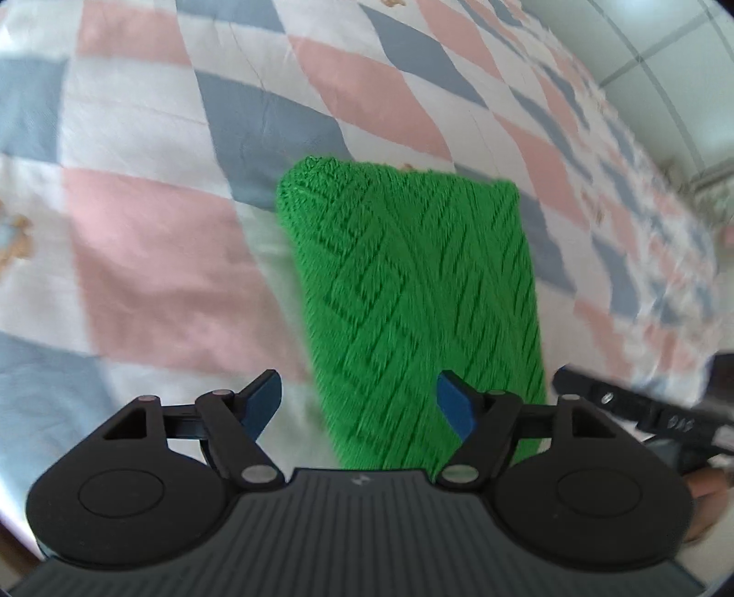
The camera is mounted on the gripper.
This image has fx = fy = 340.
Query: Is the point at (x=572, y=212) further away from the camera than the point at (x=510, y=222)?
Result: yes
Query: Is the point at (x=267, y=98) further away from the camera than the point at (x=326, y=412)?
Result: yes
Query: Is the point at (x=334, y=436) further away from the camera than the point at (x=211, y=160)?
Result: no
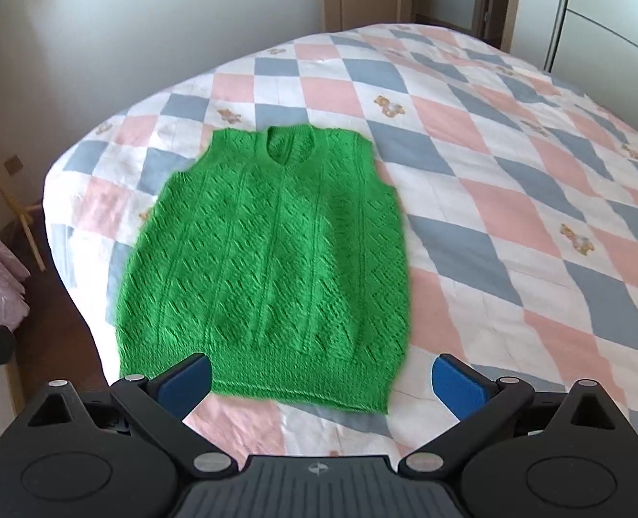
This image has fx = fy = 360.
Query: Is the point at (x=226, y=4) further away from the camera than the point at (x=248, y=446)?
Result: yes
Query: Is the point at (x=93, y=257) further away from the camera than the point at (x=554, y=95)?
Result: no
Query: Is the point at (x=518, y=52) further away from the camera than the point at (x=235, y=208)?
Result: yes
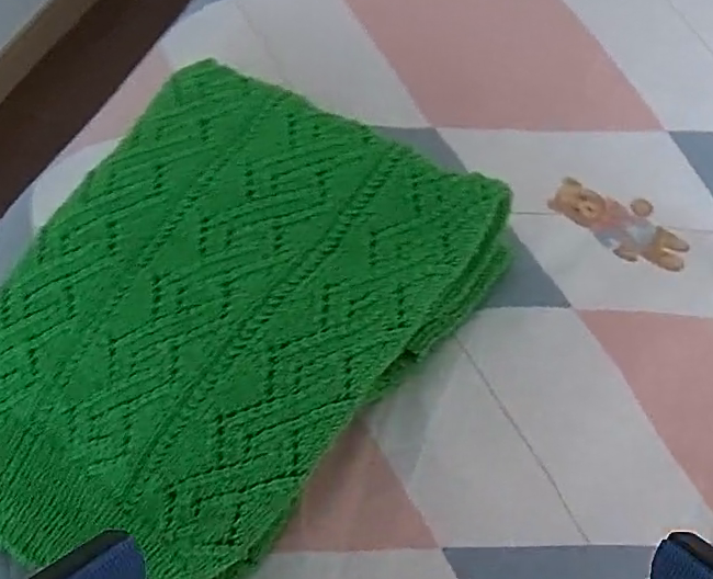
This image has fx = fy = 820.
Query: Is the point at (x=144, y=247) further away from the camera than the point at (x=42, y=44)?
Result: no
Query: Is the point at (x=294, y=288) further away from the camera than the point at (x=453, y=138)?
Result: no
